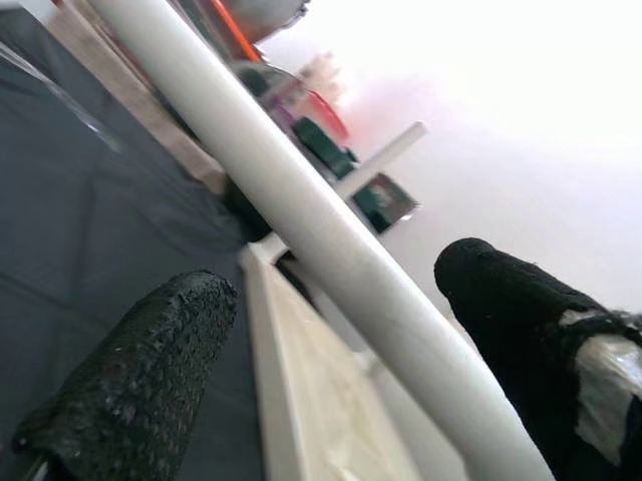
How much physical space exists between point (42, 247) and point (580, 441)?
296 millimetres

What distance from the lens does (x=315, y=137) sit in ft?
2.858

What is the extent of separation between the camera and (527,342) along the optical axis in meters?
0.069

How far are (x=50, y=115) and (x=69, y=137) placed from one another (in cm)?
2.6

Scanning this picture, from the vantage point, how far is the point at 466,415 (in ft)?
0.369

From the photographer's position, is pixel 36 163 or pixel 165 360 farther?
pixel 36 163

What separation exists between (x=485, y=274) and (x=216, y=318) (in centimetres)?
5.8

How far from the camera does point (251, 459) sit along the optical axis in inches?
12.58

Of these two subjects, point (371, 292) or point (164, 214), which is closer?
point (371, 292)

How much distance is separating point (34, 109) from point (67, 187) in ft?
0.339

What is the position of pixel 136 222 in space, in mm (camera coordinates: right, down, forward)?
(-196, -18, 424)

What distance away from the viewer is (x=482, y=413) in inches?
4.41

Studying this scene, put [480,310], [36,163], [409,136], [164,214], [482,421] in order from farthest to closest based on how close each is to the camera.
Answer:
[409,136] > [164,214] > [36,163] > [482,421] > [480,310]

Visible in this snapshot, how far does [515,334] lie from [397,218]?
0.947 m

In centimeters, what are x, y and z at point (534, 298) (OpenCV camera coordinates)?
(3.5, 1.0, 7.0)

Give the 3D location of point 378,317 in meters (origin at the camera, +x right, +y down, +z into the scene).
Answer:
(0.014, 0.021, 0.113)

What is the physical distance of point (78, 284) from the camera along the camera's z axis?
26.8 centimetres

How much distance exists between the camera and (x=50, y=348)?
212mm

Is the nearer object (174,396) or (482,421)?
(174,396)

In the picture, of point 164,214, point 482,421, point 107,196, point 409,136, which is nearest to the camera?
point 482,421

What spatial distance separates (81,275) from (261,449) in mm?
200

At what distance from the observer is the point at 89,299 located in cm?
26.8

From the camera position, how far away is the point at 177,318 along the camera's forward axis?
0.072 metres
